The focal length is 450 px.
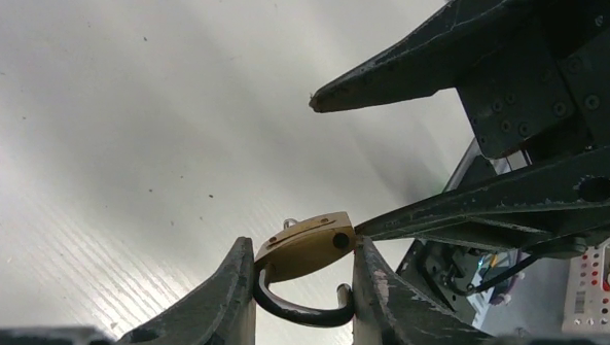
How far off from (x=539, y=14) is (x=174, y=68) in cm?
23.5

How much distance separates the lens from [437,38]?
0.527 feet

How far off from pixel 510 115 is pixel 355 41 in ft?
0.957

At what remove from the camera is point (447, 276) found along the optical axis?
1.433 ft

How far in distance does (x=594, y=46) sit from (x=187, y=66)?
0.832 feet

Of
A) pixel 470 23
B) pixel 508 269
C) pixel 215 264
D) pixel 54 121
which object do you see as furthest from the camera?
pixel 508 269

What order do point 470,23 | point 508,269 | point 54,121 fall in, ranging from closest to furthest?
point 470,23 < point 54,121 < point 508,269

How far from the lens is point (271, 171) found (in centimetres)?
34.8

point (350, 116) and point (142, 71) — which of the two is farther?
point (350, 116)

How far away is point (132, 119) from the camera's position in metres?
0.288

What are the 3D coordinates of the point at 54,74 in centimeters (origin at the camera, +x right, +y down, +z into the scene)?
(-14.8, -5.7, 26.5)

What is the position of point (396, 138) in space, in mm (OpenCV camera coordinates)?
(94, -35, 457)

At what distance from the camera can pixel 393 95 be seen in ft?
0.622

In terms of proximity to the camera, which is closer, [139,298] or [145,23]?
[139,298]

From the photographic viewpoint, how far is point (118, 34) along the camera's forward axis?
297 millimetres

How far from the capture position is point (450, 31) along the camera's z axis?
159 millimetres

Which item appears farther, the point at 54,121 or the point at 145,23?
the point at 145,23

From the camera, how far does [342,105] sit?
18.2 centimetres

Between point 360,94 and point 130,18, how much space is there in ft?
0.661

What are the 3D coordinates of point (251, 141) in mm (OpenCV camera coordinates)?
(-41, -23, 343)

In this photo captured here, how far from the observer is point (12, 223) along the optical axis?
235 millimetres

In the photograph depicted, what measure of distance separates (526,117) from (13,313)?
26.1cm

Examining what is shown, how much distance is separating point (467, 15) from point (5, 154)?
0.238 metres
